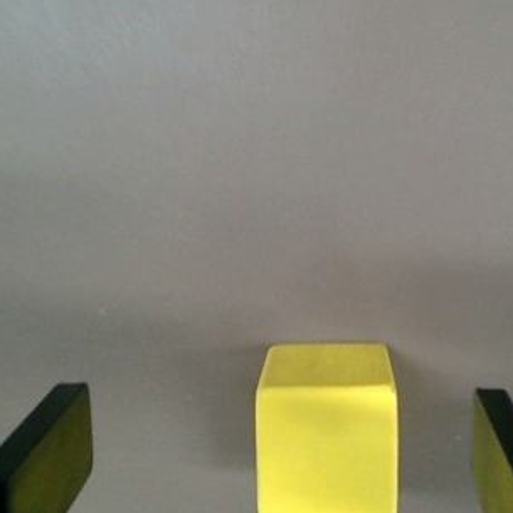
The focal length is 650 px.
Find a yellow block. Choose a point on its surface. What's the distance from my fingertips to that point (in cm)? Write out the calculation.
Where the fingertips would meet: pixel (287, 404), depth ≈ 16.4 cm
Yellow block: pixel (323, 454), depth ≈ 22.6 cm
Ahead = object depth − fingertip depth = 22.6 − 16.4 = 6.2 cm
Right of the fingertips ≈ 0.8 cm
Down from the fingertips ≈ 4.1 cm
Total distance = √(ahead² + right² + down²) = √(6.2² + 0.8² + 4.1²) = 7.5 cm
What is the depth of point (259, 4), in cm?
26.8
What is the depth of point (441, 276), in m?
0.27
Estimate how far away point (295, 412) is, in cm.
22.7
